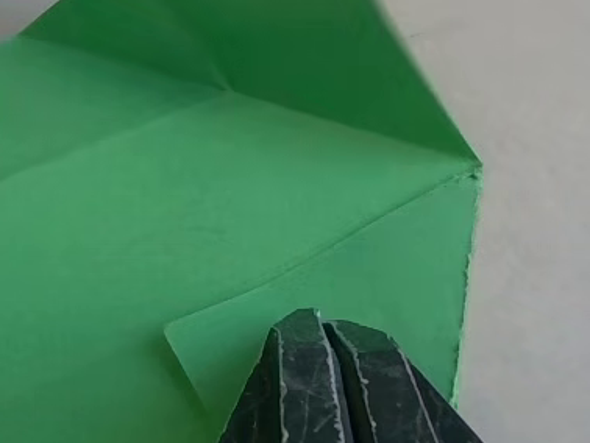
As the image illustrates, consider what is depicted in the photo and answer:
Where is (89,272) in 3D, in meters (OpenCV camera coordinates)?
(-0.040, 0.010, 0.118)

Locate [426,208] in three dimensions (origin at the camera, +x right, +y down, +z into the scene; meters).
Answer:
(0.026, -0.003, 0.123)

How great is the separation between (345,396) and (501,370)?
45 millimetres

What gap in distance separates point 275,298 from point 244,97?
0.06 metres

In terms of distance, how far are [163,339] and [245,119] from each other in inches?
2.24

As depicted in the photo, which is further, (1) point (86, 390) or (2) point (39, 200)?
(2) point (39, 200)

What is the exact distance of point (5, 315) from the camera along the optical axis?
11.3cm

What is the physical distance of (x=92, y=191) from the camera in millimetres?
130

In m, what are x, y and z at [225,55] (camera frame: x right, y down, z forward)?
(-0.017, -0.040, 0.150)

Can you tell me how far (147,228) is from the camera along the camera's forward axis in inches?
4.91

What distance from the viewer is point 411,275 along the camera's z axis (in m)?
0.11

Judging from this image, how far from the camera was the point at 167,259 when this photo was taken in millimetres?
120

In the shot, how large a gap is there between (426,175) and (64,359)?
0.08m

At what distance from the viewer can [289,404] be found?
6.7cm

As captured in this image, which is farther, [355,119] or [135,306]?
[355,119]

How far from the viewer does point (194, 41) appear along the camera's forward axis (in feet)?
0.50

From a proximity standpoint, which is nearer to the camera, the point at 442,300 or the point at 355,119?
the point at 442,300

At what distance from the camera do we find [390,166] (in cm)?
13.1

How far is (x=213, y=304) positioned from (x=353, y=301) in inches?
1.02

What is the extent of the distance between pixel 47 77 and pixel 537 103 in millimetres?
117

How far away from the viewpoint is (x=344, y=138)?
13.7cm
